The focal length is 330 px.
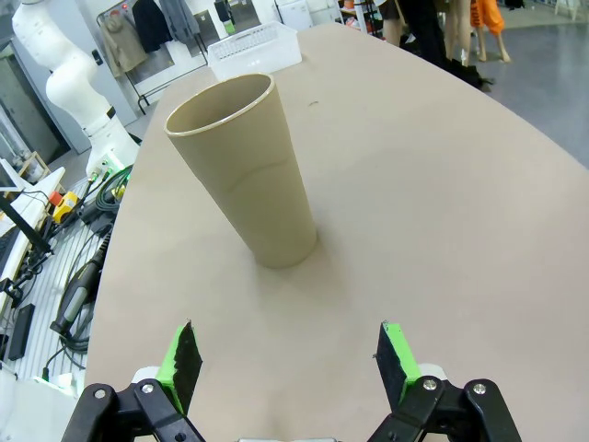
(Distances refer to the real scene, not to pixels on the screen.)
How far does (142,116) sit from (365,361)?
4140 millimetres

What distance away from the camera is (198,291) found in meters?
0.32

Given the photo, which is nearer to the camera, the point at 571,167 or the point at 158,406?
the point at 158,406

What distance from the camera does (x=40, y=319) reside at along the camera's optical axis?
0.60 metres

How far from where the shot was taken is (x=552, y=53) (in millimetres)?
2125

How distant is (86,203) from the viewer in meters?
0.80

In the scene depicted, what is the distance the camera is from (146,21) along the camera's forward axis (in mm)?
2897

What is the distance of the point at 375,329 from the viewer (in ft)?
0.80

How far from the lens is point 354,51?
0.66 m

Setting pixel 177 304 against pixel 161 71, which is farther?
pixel 161 71

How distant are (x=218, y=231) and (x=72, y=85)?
68.6 cm

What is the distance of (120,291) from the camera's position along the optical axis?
356 millimetres

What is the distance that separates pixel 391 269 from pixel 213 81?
74.5 cm

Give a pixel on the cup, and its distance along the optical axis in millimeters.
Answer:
(249, 176), 225 millimeters

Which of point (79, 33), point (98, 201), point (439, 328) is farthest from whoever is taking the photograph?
point (79, 33)

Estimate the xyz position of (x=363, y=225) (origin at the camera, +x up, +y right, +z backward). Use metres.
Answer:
(0.009, 0.065, -0.318)

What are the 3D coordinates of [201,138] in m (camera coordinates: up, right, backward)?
(0.060, -0.060, -0.197)

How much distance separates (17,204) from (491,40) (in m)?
3.82
